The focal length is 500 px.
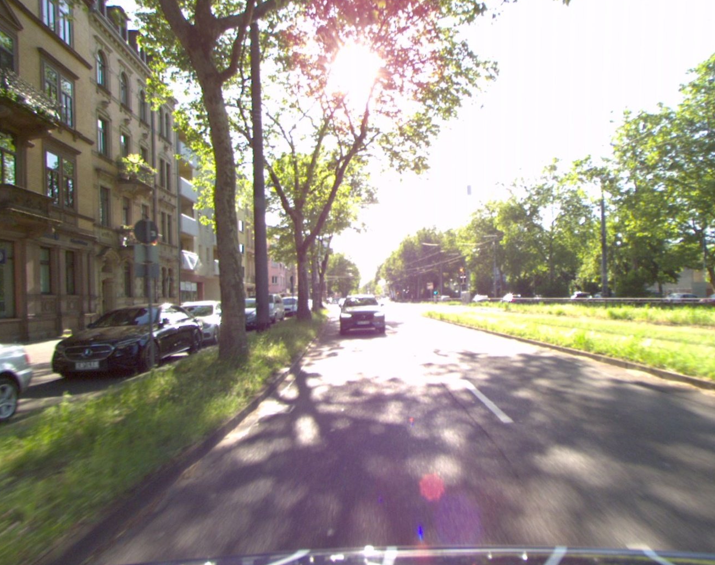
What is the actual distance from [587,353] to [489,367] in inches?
89.6

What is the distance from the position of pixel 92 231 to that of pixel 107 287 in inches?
120

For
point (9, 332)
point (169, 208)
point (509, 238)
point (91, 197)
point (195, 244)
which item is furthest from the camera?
point (509, 238)

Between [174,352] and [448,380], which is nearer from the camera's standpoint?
[448,380]

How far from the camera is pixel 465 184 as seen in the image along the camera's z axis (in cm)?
1943

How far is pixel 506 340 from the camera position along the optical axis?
15.7 metres

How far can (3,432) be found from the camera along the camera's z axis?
6.87m

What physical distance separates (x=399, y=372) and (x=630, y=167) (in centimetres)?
3258

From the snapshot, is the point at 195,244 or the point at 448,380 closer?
the point at 448,380

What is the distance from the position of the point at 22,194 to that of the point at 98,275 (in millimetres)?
7732

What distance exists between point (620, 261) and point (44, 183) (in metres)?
72.3

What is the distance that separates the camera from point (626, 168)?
137 feet

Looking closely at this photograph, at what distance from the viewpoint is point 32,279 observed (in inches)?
819

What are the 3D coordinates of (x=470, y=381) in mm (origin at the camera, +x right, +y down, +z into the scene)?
(2124, 1841, 9044)

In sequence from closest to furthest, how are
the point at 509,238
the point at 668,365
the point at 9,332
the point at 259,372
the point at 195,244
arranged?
the point at 668,365 < the point at 259,372 < the point at 9,332 < the point at 195,244 < the point at 509,238

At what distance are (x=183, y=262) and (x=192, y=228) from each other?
3.25 metres

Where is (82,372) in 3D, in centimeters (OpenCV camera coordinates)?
(-537, 179, 1030)

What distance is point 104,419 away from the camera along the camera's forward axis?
6.32m

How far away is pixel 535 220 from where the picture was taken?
56.4 metres

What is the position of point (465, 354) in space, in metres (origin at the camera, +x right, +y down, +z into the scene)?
(2.90, 1.89, 12.92)

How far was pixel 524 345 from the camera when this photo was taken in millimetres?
14112

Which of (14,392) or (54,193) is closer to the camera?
(14,392)

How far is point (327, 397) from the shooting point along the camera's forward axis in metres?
8.48
